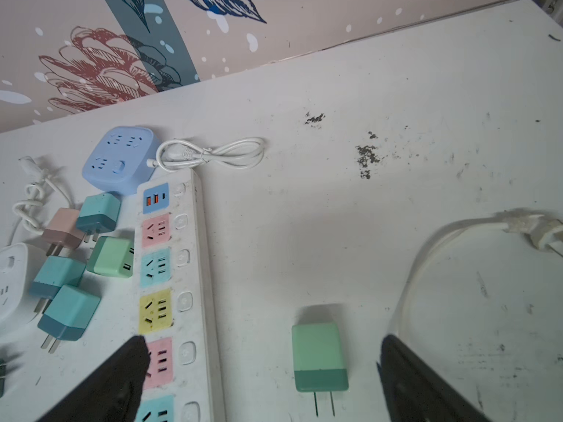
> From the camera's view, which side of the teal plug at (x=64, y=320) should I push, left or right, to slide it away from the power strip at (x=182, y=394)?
right
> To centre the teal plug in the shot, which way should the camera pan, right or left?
left
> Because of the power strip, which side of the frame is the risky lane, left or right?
left
